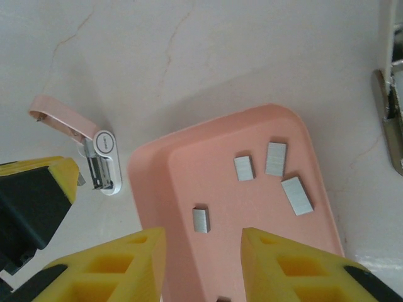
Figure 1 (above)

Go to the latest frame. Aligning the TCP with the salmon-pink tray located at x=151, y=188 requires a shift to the left.
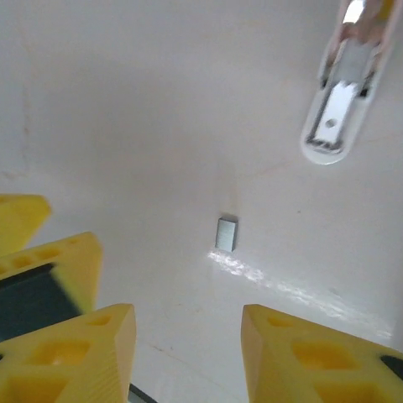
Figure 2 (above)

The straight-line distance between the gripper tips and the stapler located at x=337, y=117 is 131 mm.
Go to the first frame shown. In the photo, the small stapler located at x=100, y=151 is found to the left of the gripper.
